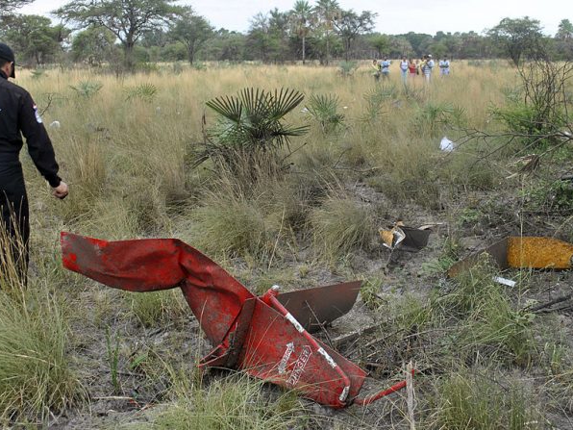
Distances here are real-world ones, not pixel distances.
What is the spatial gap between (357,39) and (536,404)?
1901 inches

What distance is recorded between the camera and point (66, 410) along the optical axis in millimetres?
2529

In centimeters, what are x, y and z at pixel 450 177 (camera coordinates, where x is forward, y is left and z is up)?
(570, -181, 41)

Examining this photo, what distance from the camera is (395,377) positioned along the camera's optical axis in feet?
8.52

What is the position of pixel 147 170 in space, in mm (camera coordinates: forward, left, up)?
(6213, 1652, 526)

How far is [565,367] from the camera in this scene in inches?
101

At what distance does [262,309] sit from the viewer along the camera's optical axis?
256 cm

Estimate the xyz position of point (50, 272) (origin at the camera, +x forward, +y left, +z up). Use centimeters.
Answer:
(371, 167, -41)

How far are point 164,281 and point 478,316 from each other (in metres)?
1.81

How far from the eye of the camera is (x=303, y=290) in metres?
2.95

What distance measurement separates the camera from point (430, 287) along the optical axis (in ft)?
12.0

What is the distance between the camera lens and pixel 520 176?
5.44m

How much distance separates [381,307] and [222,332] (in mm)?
1112

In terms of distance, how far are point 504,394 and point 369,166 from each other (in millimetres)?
4671

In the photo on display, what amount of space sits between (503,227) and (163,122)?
5.51m

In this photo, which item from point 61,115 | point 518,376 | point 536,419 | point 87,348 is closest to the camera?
point 536,419

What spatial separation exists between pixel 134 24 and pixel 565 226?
2686cm

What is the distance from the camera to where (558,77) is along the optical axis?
7266mm

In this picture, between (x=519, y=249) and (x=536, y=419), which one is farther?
(x=519, y=249)

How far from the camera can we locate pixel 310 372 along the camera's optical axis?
2.44 metres

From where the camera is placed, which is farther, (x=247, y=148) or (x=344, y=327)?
(x=247, y=148)

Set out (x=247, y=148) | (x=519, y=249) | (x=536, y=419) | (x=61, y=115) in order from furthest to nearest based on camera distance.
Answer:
(x=61, y=115) → (x=247, y=148) → (x=519, y=249) → (x=536, y=419)
